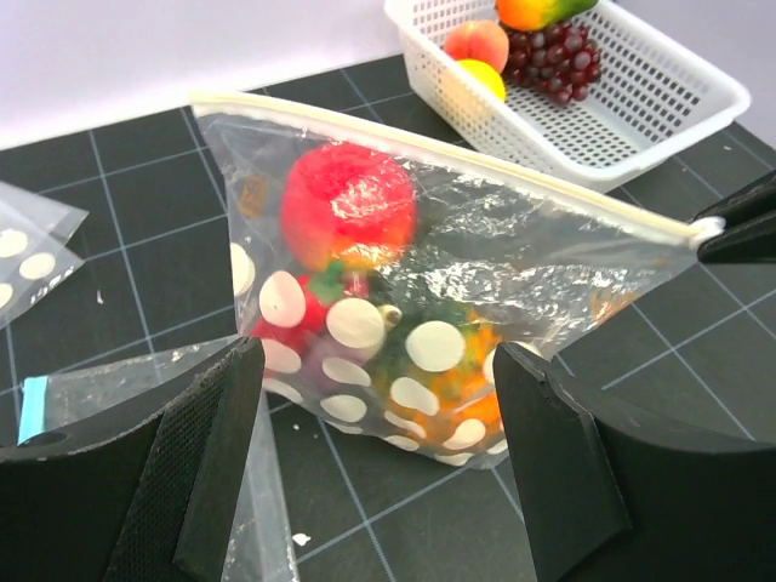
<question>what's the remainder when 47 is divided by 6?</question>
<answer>5</answer>
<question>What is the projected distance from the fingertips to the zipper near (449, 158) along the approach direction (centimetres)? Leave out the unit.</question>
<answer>9.0</answer>
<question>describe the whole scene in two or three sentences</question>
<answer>A clear plastic bag with white dots and a cream top strip holds colourful produce-like items above a dark surface with grid lines. A white perforated basket with fruit sits behind it, and more clear plastic bags lie on the left. Black gripper fingers show at the bottom, and another dark gripper tip holds the bag's right corner.</answer>
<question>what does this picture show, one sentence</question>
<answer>A gripper's view of a clear bag of colourful fruit and vegetable-like items, with a white fruit basket behind it.</answer>
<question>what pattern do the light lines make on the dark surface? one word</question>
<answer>grid</answer>
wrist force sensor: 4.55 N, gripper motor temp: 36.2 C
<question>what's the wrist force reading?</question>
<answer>The wrist force sensor reads 4.55 N.</answer>
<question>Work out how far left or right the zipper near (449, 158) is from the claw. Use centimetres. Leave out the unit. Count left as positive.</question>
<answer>-2.9</answer>
